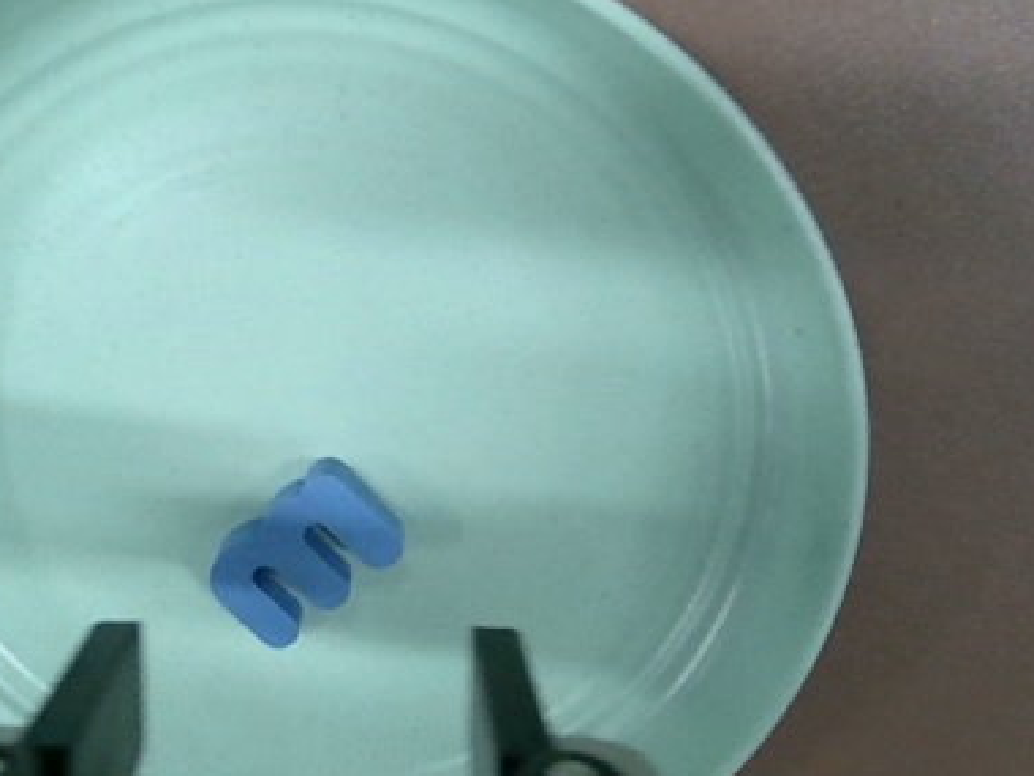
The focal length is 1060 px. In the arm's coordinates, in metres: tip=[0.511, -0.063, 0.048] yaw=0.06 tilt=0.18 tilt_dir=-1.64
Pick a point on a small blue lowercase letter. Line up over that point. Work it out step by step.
Small blue lowercase letter: pixel (306, 554)
Spot straight below the gripper: (322, 572)
Gap right in the picture ≈ -0.003 m
Gap up in the picture ≈ 0.004 m
Picture right, in the arm's axes = (cos(yaw), sin(yaw)) = (cos(0.06), sin(0.06)) = (0.998, 0.060)
Picture up, in the arm's axes = (-sin(yaw), cos(yaw)) = (-0.060, 0.998)
Move = gap right × picture right + gap up × picture up = -0.003 × (0.998, 0.060) + 0.004 × (-0.060, 0.998) = (-0.003, 0.004) m
Goal = tip + move = (0.511, -0.063) + (-0.003, 0.004) = (0.508, -0.059) m
Distance to move = √((-0.003)² + 0.004²) = 0.005 m
Already lined up (within 0.02 m)? 0.005 < 0.02, so yes
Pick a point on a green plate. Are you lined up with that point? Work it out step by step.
Green plate: pixel (36, 194)
Spot straight below the gripper: (322, 572)
Gap right in the picture ≈ -0.050 m
Gap up in the picture ≈ 0.075 m
Picture right, in the arm's axes = (cos(yaw), sin(yaw)) = (cos(0.06), sin(0.06)) = (0.998, 0.060)
Picture up, in the arm's axes = (-sin(yaw), cos(yaw)) = (-0.060, 0.998)
Move = gap right × picture right + gap up × picture up = -0.050 × (0.998, 0.060) + 0.075 × (-0.060, 0.998) = (-0.054, 0.072) m
Goal = tip + move = (0.511, -0.063) + (-0.054, 0.072) = (0.457, 0.009) m
Distance to move = √((-0.054)² + 0.072²) = 0.090 m
Lined up (within 0.02 m)? 0.090 ≥ 0.02, so no
